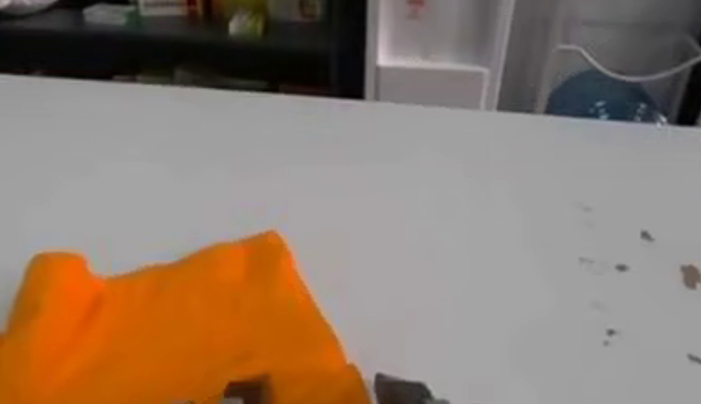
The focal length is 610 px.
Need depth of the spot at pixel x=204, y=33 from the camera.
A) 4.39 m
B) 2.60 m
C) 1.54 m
C) 1.54 m

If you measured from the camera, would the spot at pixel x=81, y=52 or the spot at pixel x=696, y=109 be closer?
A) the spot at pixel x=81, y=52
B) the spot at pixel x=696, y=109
B) the spot at pixel x=696, y=109

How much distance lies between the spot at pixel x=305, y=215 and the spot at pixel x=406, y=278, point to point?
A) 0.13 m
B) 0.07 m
B) 0.07 m

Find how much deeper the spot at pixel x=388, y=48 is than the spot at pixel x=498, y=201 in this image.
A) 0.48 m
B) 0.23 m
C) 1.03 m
C) 1.03 m

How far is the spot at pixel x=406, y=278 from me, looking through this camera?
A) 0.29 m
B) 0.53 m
A) 0.29 m

